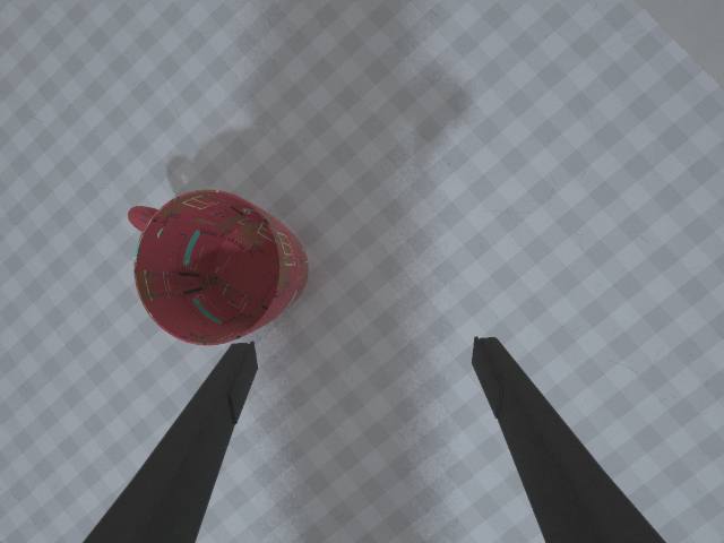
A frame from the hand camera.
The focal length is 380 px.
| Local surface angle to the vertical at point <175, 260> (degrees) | 4 |
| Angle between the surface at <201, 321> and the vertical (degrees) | 4 |
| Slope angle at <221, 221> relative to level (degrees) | 84 |
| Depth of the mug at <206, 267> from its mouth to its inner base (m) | 0.069 |
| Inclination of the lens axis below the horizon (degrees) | 84 |
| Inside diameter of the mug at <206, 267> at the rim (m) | 0.074 |
